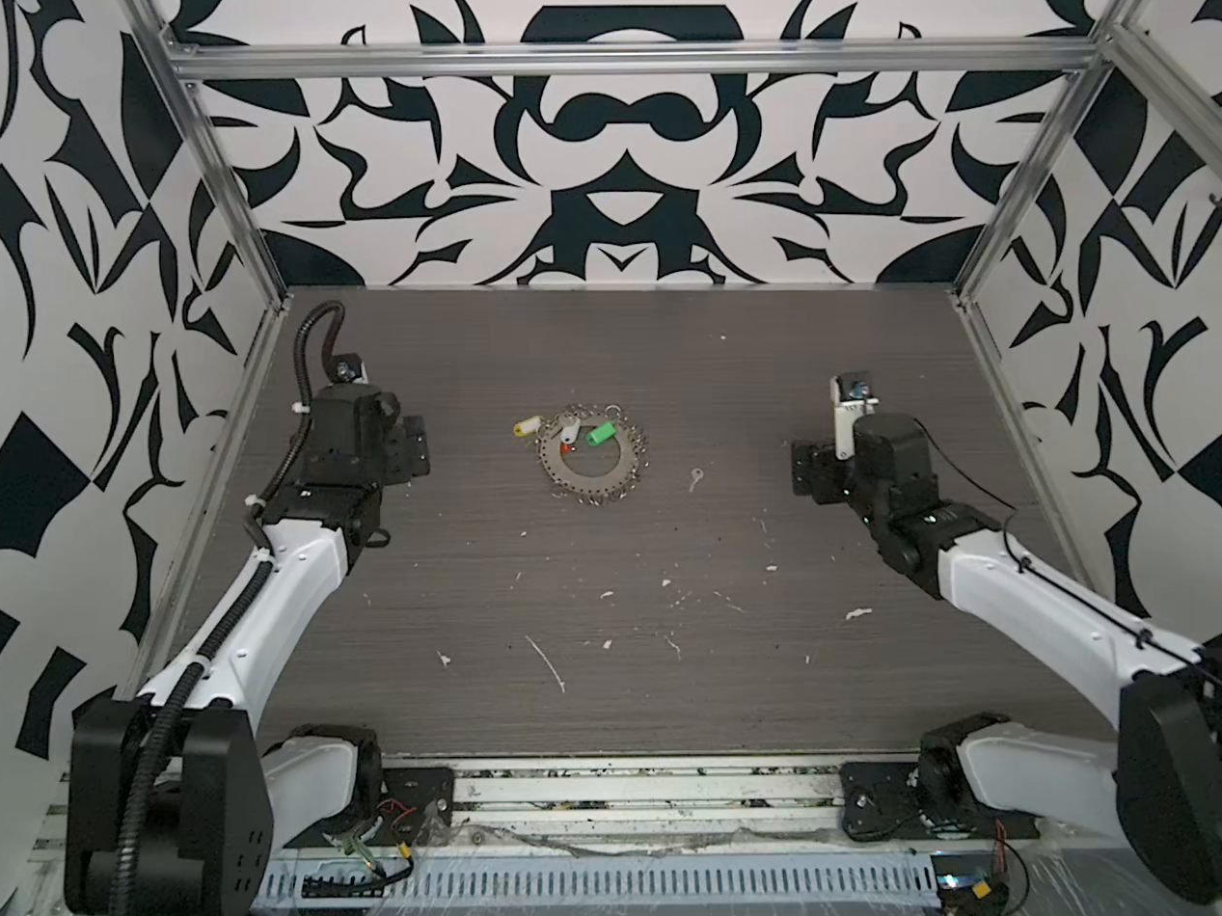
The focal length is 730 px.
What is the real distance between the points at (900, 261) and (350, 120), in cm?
90.6
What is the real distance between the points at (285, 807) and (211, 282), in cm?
78.4
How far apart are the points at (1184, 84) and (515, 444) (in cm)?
91.3
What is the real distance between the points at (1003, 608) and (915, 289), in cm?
80.3
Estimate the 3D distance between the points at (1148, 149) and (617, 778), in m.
0.96
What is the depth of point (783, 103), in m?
1.02
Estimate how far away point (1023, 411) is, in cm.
113.2
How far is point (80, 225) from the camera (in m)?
0.81
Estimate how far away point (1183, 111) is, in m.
0.79
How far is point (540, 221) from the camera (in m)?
1.18
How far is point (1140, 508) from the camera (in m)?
0.90
